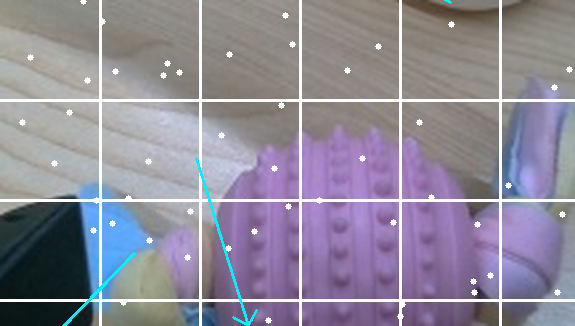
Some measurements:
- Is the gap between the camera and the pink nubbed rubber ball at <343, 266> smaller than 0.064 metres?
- No
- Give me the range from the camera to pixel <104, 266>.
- 0.125 metres
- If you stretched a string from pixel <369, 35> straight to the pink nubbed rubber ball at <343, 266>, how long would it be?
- 0.109 metres
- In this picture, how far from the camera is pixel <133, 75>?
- 0.185 metres
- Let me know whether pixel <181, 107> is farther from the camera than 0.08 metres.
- Yes
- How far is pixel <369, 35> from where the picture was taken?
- 0.188 metres
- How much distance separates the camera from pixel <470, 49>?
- 0.184 metres
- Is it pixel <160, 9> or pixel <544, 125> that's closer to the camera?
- Pixel <544, 125>
